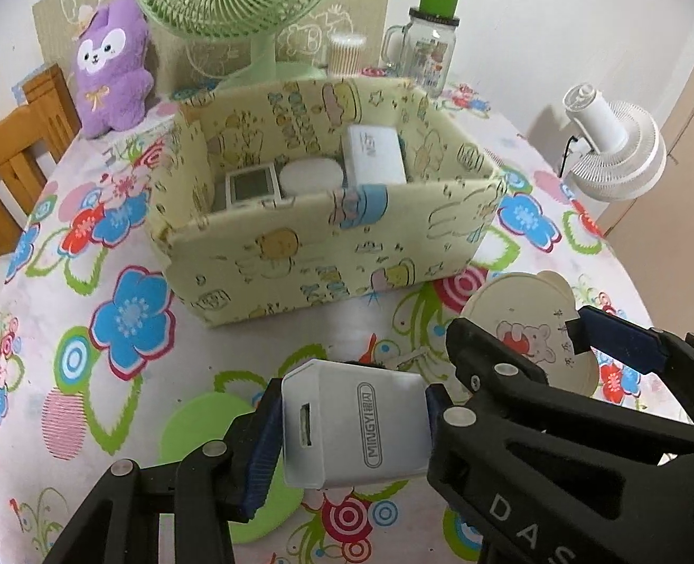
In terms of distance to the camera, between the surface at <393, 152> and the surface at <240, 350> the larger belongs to the surface at <393, 152>.
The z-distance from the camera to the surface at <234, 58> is 42.7 cm.
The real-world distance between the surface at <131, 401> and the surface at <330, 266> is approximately 16.4 cm.
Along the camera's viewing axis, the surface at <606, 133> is 48.0 cm out.
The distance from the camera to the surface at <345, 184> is 26.7 cm.
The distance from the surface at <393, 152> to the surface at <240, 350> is 19.8 cm.
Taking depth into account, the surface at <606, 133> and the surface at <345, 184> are 65.0 cm apart.
